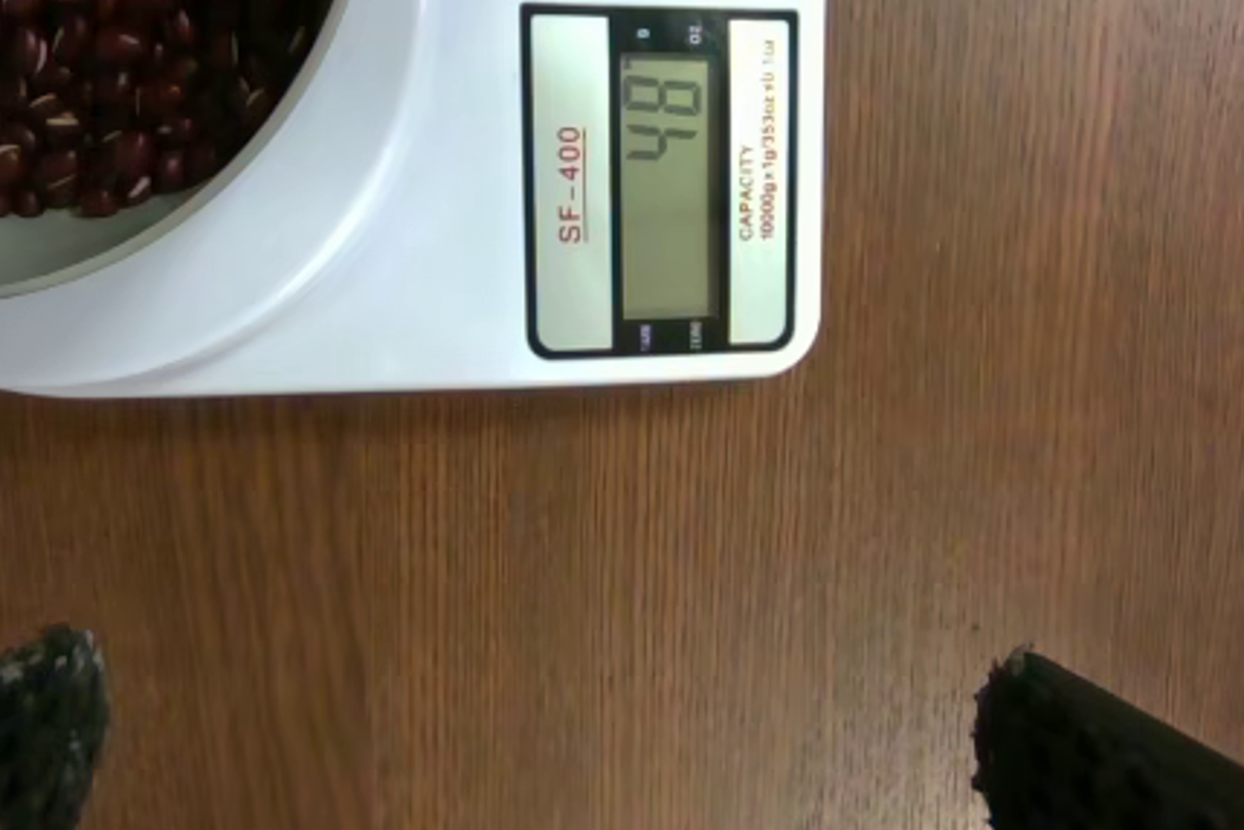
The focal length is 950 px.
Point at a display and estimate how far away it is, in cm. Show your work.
Location: (668, 265)
Endpoints: (664, 56), (669, 317)
Span in pixels = sqrt((669 - 664)^2 + (317 - 56)^2) = 261 px
Actual span: about 5.2 cm
Distance = focal length * actual span / span in pixels = 950 * 5.2 / 261 = 18.9 cm
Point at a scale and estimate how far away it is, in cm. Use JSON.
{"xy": [514, 216], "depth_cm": 18.5}
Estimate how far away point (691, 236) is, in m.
0.192
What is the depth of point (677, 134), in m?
0.189
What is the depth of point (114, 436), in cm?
20.9
